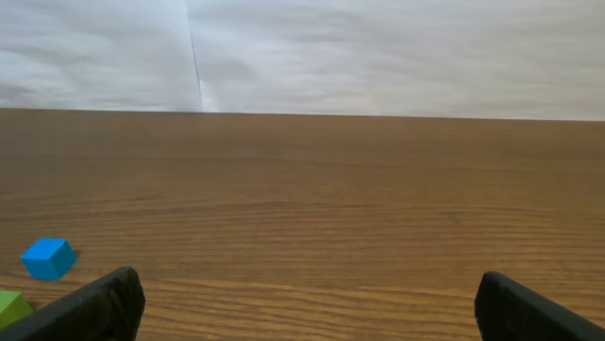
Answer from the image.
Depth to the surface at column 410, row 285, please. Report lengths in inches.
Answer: 12.1 in, roughly.
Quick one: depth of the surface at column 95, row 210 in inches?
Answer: Estimated at 16.0 in.
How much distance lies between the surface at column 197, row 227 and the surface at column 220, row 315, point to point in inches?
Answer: 4.7 in
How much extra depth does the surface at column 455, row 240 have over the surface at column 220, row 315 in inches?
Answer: Around 2.9 in deeper.
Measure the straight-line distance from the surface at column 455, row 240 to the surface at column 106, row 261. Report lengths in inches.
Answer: Around 13.8 in, point to point.
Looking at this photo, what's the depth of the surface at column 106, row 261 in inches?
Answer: 13.3 in from the camera.
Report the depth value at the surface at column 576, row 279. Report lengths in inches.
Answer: Estimated at 12.3 in.
